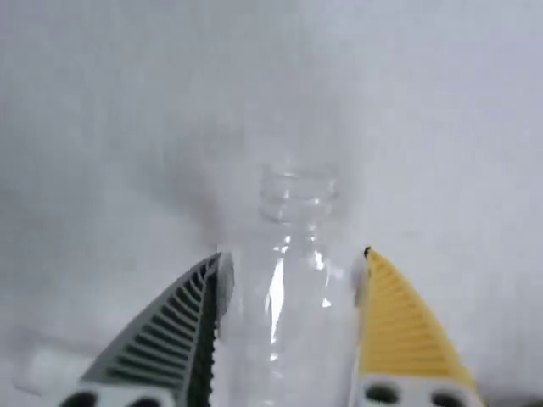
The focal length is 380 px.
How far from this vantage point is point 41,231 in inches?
5.10

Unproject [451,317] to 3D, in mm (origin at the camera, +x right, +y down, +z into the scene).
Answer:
(72, 47, 155)

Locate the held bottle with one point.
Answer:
(293, 298)

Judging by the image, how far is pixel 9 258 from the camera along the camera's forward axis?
13.2 centimetres

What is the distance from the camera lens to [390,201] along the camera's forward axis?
0.135 metres

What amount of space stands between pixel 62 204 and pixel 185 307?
0.059 m

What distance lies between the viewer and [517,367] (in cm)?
16.7

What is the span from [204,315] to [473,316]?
115 millimetres

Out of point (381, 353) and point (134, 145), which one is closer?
point (381, 353)

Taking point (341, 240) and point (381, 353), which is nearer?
point (381, 353)

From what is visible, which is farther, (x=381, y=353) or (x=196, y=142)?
(x=196, y=142)

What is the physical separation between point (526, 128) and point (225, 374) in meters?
0.144

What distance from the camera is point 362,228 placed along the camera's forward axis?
0.138m

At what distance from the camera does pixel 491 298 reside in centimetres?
15.3

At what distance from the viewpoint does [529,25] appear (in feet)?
0.387

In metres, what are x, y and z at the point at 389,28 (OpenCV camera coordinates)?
(0.035, -0.052, 0.115)

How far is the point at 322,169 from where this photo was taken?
0.425 ft

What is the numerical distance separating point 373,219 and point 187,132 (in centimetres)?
7.1
